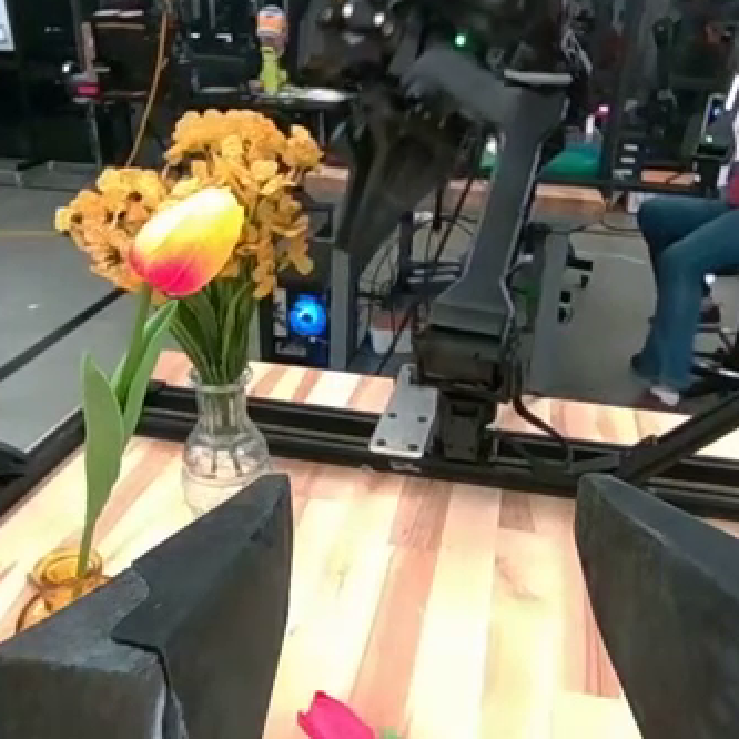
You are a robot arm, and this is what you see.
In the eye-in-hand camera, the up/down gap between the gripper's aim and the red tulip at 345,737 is 26 cm down.
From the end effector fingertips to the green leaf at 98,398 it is 22 cm.
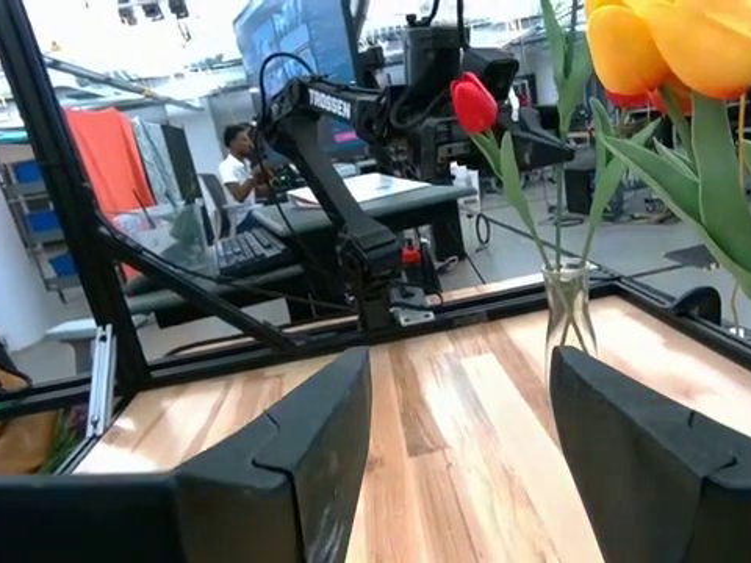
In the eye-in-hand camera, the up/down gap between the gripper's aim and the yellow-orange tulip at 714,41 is 7 cm up.
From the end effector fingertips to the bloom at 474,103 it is 37 cm.
